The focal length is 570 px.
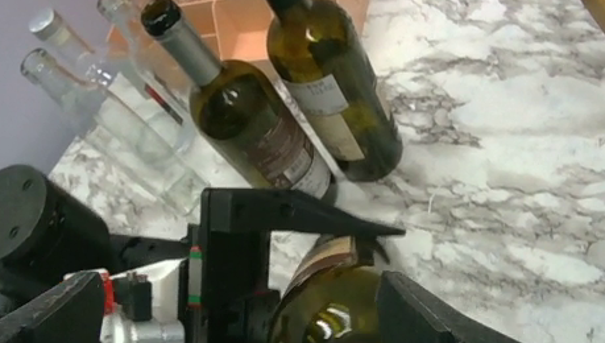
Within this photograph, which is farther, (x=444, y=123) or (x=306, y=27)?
(x=444, y=123)

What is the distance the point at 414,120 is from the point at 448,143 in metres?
0.048

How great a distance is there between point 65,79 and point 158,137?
0.427 feet

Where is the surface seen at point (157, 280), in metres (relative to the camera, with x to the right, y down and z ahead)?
(-0.071, 0.053, 0.271)

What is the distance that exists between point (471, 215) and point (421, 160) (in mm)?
81

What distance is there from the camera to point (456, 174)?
575 millimetres

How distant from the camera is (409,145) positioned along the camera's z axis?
2.004 feet

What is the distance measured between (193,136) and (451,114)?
1.045 feet

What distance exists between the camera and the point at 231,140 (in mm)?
472

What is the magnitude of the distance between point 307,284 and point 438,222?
0.339 m

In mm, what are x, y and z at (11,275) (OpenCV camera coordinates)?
(-153, 54, 286)

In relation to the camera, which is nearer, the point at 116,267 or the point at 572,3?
the point at 116,267

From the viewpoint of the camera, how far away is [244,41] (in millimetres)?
753

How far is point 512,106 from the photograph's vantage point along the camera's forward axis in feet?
1.934

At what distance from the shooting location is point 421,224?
0.563 m

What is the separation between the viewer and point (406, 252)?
0.554 m

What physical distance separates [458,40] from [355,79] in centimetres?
22.7

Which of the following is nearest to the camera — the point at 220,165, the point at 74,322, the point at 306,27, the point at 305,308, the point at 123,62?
the point at 74,322

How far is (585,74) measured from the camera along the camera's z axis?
1.892 feet

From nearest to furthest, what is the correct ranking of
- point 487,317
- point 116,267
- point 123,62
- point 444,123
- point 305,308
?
point 305,308 < point 116,267 < point 487,317 < point 444,123 < point 123,62

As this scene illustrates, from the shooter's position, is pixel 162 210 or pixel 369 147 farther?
pixel 162 210

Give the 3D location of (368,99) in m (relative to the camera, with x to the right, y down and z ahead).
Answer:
(0.056, -0.062, 0.508)

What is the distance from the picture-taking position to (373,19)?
2.362 feet
